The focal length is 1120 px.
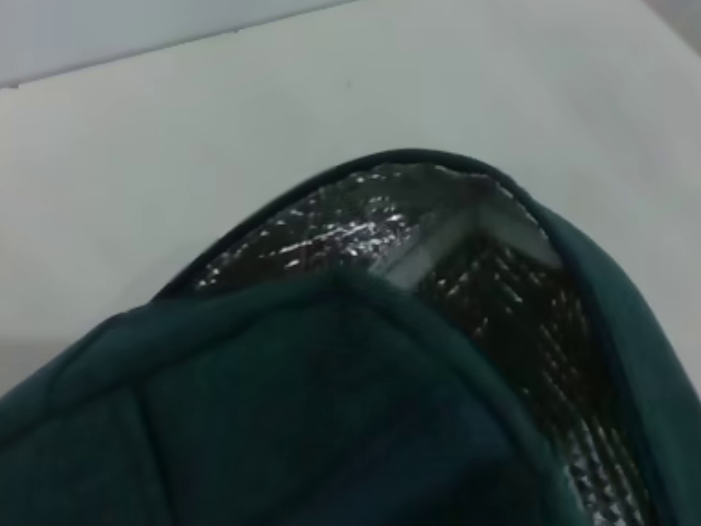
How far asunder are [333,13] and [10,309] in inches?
11.21

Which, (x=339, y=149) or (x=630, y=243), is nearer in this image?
(x=339, y=149)

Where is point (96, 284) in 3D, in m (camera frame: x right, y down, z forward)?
(-0.095, 0.008, 0.415)

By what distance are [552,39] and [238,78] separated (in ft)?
0.87

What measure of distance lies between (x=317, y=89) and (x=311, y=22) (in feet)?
0.16

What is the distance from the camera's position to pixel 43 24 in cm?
42.8

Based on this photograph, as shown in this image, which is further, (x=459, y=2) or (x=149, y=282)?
(x=459, y=2)

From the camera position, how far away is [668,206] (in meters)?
0.67

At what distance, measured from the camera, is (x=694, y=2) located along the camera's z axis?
4.402 feet

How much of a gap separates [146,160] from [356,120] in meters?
0.13

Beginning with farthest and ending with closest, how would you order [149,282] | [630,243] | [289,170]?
[630,243], [289,170], [149,282]

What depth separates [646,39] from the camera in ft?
2.57

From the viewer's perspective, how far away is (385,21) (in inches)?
24.67

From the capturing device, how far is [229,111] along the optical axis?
0.51 meters

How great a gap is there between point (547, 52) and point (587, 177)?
0.344 ft

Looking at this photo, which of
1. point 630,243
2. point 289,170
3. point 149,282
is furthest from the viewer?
point 630,243

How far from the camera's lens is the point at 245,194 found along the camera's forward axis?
1.593 ft

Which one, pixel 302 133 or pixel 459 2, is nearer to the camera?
pixel 302 133

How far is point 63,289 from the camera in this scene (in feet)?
1.33

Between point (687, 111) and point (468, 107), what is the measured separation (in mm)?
205

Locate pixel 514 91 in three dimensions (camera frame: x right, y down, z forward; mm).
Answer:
(94, -100, 654)

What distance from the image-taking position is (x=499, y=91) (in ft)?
2.12

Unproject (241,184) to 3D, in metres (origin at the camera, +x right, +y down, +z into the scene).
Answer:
(-0.047, -0.034, 0.488)
